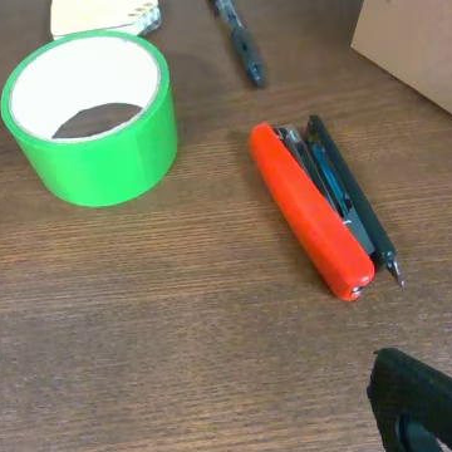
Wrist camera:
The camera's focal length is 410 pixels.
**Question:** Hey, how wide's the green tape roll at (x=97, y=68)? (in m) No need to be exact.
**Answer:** 0.08 metres.

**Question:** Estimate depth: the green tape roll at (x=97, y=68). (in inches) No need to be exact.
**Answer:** 10 inches.

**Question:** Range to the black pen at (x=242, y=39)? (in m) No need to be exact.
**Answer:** 0.28 metres.

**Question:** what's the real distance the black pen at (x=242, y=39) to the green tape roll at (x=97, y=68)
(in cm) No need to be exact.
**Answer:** 11 centimetres.

